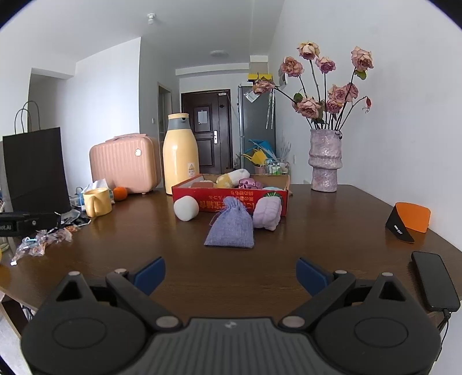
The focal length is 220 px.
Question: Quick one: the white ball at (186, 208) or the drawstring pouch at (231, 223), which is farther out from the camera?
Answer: I'd go with the white ball.

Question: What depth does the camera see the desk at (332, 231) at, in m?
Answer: 0.453 m or so.

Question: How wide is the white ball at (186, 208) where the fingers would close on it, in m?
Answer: It's about 0.066 m across.

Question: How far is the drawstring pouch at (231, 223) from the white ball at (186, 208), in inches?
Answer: roughly 6.0 in

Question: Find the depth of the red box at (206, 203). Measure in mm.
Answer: Looks like 594 mm.

